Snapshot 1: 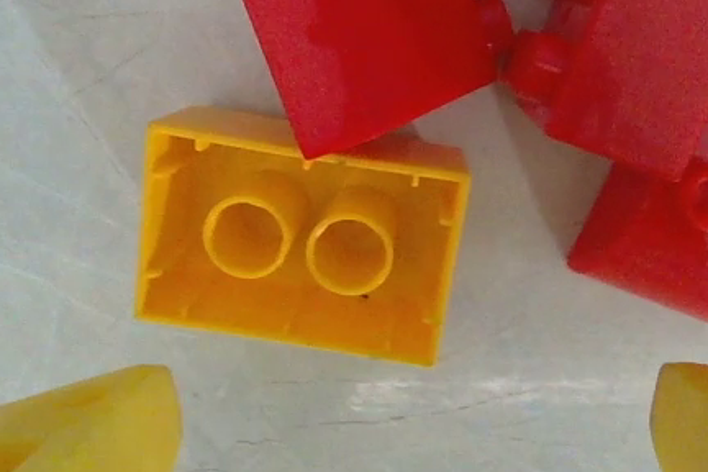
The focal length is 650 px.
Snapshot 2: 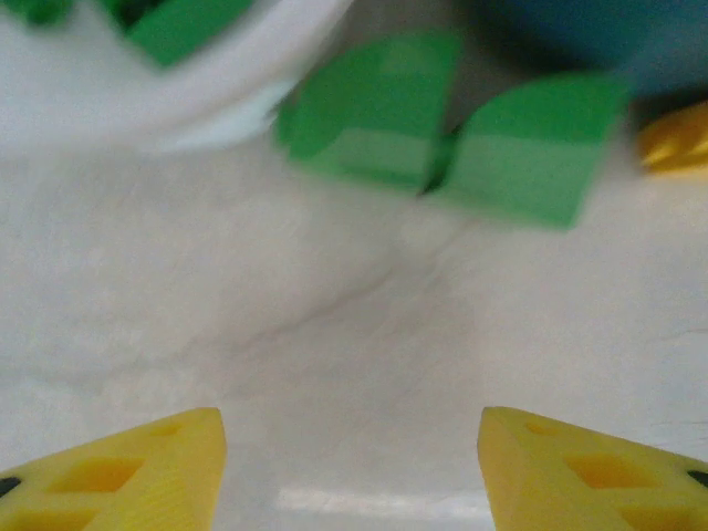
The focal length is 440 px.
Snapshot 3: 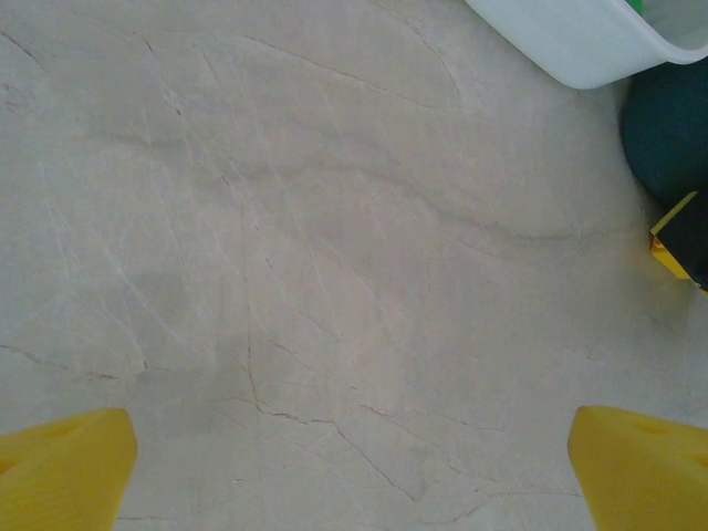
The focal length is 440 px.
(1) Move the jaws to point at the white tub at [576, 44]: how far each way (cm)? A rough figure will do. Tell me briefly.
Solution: Roughly 12 cm to the right and 8 cm up.
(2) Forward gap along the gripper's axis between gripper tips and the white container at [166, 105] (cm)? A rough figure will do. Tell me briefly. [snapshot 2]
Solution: Something like 6 cm.
